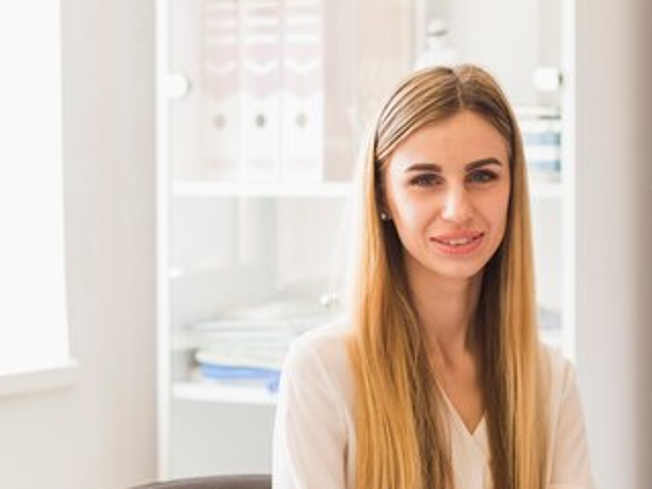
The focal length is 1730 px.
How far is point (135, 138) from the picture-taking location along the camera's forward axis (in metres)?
3.22

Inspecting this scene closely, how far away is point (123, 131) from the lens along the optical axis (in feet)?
10.4

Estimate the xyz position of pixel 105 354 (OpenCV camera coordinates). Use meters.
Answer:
(-0.40, 0.20, 3.14)

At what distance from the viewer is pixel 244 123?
10.6ft

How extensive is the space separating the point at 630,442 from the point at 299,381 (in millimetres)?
1389

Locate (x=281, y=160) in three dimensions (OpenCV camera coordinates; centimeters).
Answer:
(-8, -15, 320)

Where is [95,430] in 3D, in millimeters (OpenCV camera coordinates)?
(-414, 333, 3100)

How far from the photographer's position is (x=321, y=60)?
319 cm

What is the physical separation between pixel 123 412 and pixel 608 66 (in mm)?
1076

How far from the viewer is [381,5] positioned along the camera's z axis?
313 centimetres

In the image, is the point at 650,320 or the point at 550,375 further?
the point at 650,320

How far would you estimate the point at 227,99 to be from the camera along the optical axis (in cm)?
324

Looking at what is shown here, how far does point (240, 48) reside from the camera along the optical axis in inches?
127

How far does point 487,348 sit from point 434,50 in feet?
3.96

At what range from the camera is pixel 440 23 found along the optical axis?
308 centimetres

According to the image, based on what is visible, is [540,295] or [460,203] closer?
[460,203]

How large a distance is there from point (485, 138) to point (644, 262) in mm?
1315

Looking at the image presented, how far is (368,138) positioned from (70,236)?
47.7 inches

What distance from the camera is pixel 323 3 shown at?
3.18 metres

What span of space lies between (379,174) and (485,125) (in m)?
0.13

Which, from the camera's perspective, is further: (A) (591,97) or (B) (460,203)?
(A) (591,97)
